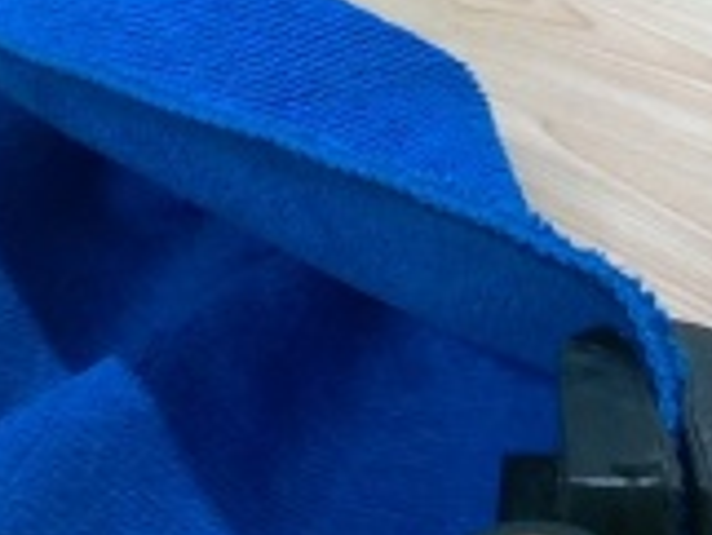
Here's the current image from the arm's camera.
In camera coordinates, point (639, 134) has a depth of 26.1 cm.
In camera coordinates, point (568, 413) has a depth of 8.5 cm.
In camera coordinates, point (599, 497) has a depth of 7.4 cm.
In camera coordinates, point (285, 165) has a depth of 11.7 cm.
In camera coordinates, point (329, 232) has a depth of 12.3 cm.
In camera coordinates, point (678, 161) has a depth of 25.1 cm.
